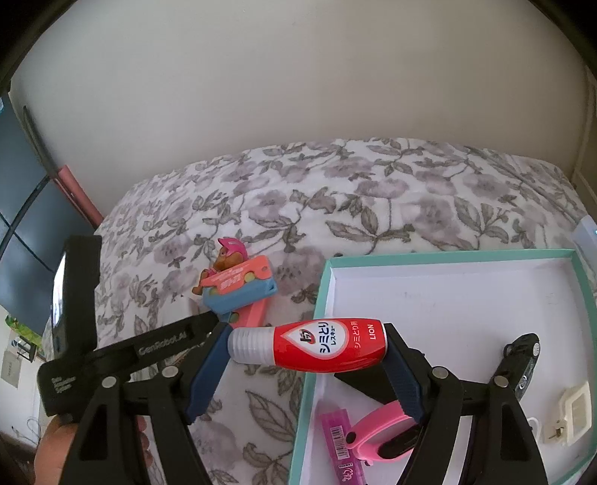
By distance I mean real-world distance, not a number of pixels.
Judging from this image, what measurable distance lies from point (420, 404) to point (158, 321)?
11.49 inches

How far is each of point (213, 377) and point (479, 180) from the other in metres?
0.364

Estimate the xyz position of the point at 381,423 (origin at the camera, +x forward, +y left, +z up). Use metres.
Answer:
(0.094, -0.047, -0.100)

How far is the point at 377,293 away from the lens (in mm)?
190

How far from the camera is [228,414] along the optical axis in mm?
153

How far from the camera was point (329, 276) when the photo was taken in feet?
0.629

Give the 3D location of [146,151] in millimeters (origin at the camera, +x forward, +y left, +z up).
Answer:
(603, 496, 313)

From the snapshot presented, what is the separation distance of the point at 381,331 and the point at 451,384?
43mm

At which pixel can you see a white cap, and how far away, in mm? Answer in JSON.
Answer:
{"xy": [251, 346], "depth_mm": 99}

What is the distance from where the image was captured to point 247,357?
99 millimetres

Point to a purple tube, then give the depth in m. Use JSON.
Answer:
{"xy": [337, 437], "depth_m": 0.114}

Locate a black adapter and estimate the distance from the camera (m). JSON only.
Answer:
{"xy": [366, 385], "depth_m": 0.130}

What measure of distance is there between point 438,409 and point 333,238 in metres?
0.206

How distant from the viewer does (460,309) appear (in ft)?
0.510

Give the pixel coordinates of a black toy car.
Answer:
[521, 359]

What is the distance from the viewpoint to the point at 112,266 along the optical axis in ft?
1.233

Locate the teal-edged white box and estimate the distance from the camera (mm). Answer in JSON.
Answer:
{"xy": [467, 258], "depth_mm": 162}

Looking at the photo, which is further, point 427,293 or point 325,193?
point 325,193

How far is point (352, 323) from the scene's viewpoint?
101 mm

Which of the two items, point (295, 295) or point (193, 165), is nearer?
point (295, 295)

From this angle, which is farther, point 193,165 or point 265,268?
point 193,165

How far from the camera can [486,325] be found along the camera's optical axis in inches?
5.41
